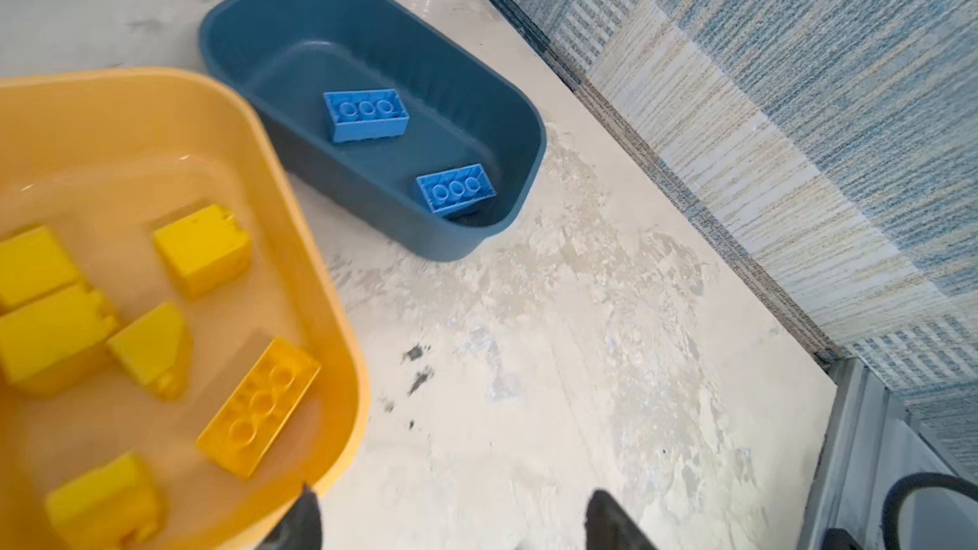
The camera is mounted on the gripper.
(1) How far must I translate sideways so my jaws align with the blue lego at pixel column 365, row 113?
[A] 6.7 centimetres to the right [B] 6.7 centimetres to the left
Solution: B
(2) Relative to my gripper, is the yellow lego at pixel column 234, row 441 on the left or the right?
[A] left [B] right
Solution: A
(3) What forward advance puts the fingertips level with the blue lego at pixel column 365, row 113?
[A] 30.2 centimetres [B] 50.8 centimetres
Solution: A
(4) How far forward along the tool axis does the yellow lego at pixel column 234, row 441 sit relative to the gripper's fingertips?
[A] 15.1 centimetres [B] 9.9 centimetres [C] 6.5 centimetres
Solution: B
